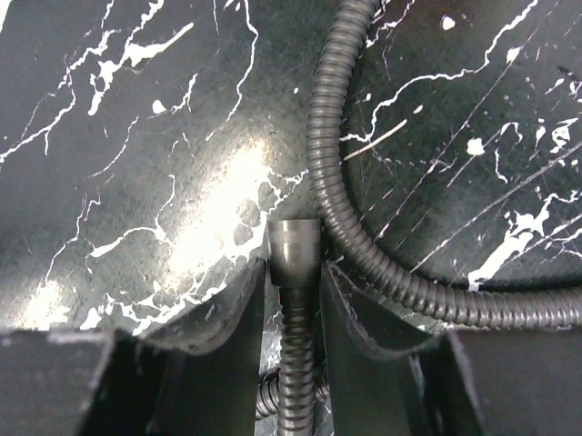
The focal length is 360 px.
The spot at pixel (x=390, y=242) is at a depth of 15 cm.
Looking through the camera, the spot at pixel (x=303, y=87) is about 15 cm away.
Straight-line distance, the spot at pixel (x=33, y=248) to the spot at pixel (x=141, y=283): 6 cm.
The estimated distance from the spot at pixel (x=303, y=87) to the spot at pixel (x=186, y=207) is 7 cm.
